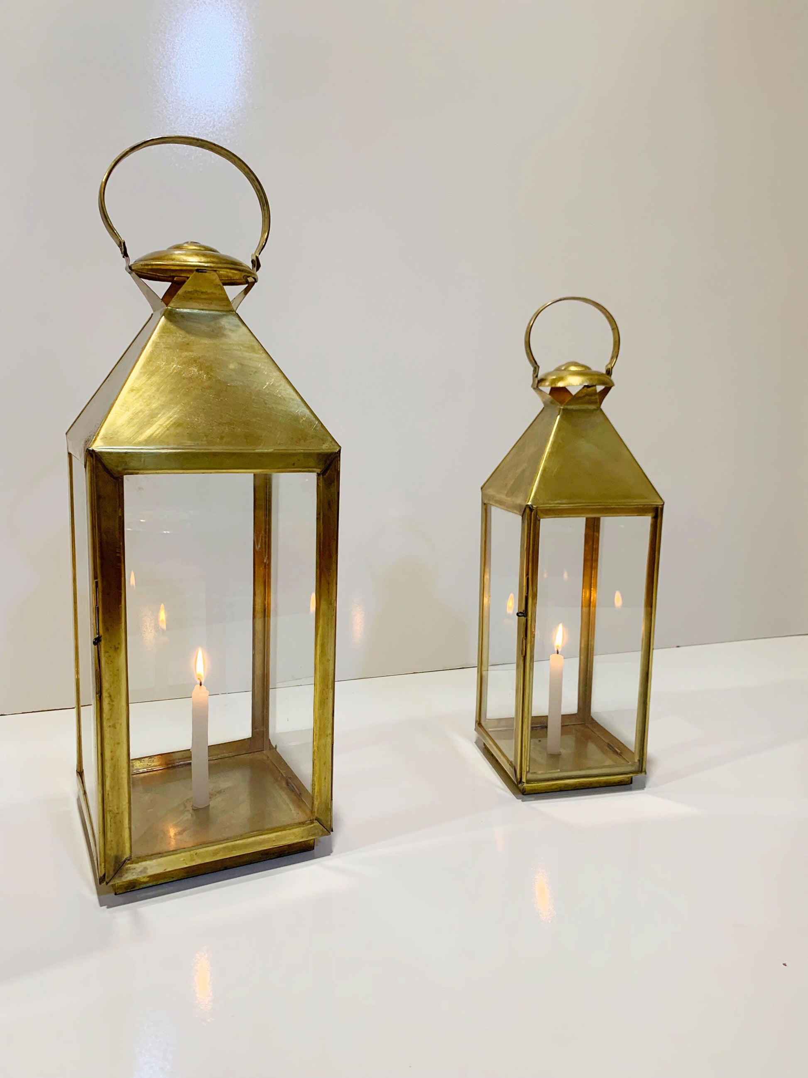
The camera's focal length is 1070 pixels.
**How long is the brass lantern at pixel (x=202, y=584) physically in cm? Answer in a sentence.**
It comes to about 57.2 cm.

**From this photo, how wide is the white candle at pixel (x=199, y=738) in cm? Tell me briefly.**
About 1.3 cm.

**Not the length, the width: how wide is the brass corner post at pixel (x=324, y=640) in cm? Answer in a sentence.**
It's about 1.6 cm across.

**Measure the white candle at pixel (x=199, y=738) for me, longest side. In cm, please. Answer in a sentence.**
I'd say 13.2 cm.

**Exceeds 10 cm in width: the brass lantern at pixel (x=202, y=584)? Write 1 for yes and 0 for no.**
1

